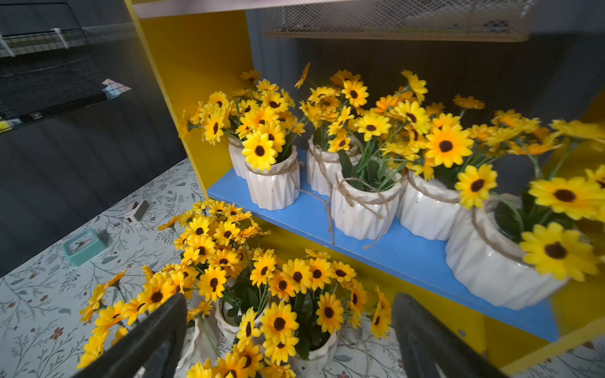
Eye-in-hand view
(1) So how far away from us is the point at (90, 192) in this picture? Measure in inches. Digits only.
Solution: 24.3
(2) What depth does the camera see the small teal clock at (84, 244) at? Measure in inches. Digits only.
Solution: 19.0
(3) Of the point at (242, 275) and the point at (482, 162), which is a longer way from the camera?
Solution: point at (242, 275)
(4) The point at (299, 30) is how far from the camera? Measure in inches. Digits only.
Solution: 15.5
